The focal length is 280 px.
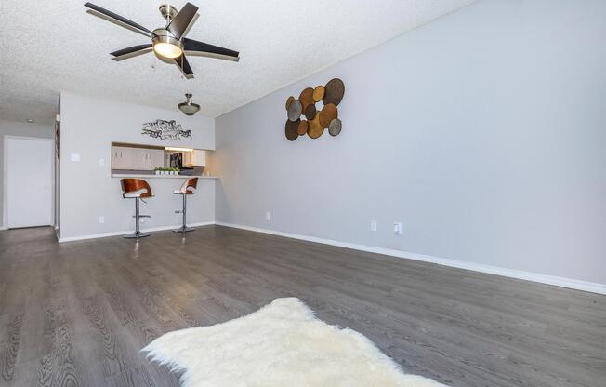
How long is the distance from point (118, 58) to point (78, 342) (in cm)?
263

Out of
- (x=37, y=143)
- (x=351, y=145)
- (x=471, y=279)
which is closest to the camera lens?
(x=471, y=279)

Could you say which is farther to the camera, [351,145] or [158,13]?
[351,145]

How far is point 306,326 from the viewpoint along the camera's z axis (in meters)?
1.56

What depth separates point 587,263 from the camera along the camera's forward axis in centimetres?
213

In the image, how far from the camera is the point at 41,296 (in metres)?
2.11

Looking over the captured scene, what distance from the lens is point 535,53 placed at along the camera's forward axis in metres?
2.35

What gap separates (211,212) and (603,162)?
6267mm

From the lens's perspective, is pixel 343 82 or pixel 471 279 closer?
pixel 471 279

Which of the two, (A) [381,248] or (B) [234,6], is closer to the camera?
(B) [234,6]

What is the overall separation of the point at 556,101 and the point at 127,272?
13.4ft

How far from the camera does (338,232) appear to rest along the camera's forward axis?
387cm

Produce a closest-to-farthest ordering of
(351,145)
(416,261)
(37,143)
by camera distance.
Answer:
(416,261) → (351,145) → (37,143)

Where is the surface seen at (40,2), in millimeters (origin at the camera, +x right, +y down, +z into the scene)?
(-2325, -1691, 2461)

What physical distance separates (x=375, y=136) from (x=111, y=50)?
11.1ft

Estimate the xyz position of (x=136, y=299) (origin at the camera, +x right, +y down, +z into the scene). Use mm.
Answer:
(-1228, 776, 2045)

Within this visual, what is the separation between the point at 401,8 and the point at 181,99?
3974mm

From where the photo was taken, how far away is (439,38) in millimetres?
2898

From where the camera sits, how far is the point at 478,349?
4.51 feet

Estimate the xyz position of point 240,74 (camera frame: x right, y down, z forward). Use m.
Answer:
(-0.94, -1.77, 4.16)

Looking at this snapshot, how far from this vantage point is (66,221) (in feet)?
15.0

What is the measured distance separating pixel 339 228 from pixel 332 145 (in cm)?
117

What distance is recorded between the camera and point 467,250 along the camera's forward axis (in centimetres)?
271
